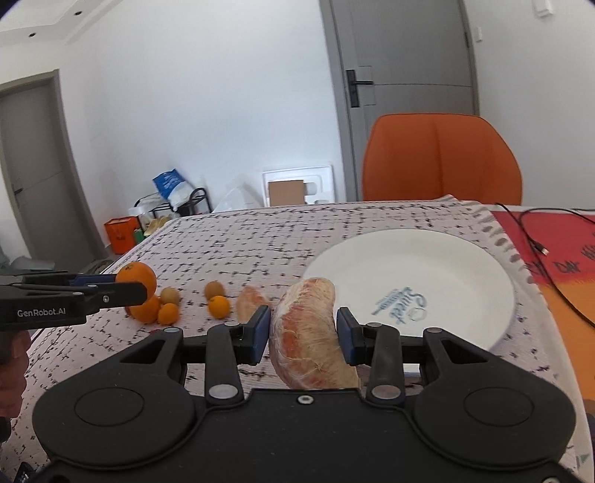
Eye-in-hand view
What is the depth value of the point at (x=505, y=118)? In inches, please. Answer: 39 in
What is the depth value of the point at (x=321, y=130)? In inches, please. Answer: 63 in
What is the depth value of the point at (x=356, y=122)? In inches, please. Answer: 60 in
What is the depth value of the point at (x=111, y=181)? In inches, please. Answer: 82 in
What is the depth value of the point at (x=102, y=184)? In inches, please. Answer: 84 in
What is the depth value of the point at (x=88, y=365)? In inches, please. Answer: 9 in
